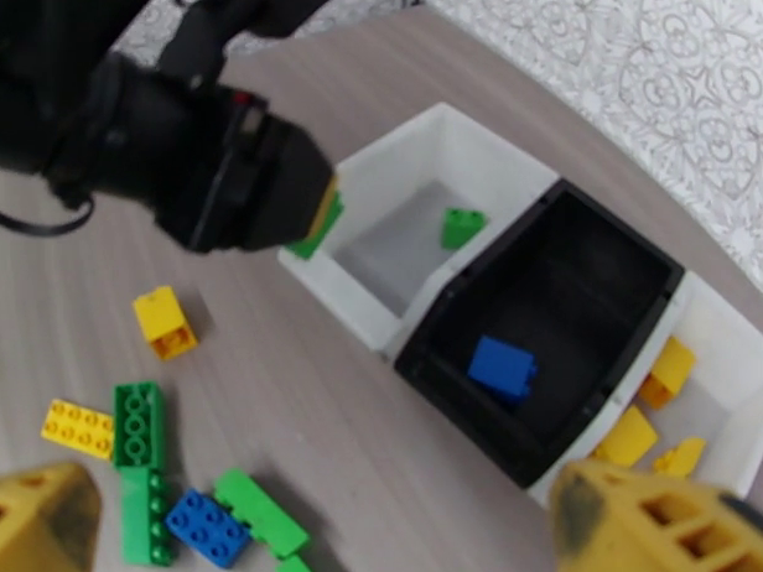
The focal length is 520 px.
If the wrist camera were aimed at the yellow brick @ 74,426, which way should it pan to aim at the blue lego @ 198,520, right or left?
Right
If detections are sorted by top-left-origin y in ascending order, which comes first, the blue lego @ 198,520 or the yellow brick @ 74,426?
The yellow brick
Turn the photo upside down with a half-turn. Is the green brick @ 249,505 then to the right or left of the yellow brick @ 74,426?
Left
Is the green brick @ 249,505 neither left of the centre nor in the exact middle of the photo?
No
